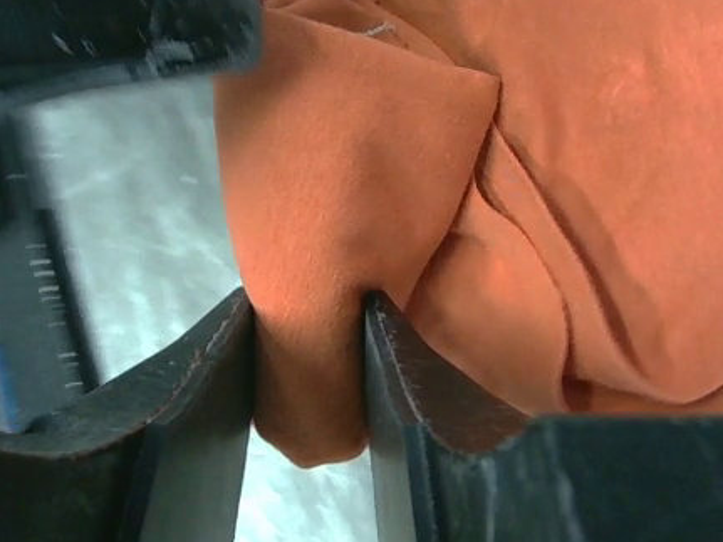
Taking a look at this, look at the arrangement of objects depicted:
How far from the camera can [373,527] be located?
0.602 feet

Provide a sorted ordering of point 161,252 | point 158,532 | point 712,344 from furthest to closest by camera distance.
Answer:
point 161,252
point 712,344
point 158,532

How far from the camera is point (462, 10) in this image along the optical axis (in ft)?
0.443

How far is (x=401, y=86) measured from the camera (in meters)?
0.123

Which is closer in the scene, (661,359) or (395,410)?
(395,410)

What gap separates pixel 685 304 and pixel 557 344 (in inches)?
0.92

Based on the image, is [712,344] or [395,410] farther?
[712,344]

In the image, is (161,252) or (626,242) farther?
(161,252)

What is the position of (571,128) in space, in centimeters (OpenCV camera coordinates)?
(3.9, -2.7, 12.3)

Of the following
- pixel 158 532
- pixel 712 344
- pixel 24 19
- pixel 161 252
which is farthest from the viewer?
pixel 161 252

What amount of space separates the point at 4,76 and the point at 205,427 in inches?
2.38

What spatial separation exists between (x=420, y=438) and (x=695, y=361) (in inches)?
2.76

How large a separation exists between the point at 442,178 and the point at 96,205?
15.8 centimetres

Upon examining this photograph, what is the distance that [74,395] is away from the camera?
0.267 metres

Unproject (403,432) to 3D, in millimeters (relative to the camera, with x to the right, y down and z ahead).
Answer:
(4, 17, 73)

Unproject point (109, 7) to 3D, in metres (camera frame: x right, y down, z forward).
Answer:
(-0.037, -0.039, 0.093)

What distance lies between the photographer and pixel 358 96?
12.1 cm

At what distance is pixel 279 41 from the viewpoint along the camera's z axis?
12.0 centimetres

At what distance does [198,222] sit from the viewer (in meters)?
0.206

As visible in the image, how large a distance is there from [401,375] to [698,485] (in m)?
0.063

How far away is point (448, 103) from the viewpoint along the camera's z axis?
126 millimetres

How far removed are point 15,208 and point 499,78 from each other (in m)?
0.225

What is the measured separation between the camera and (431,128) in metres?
0.126
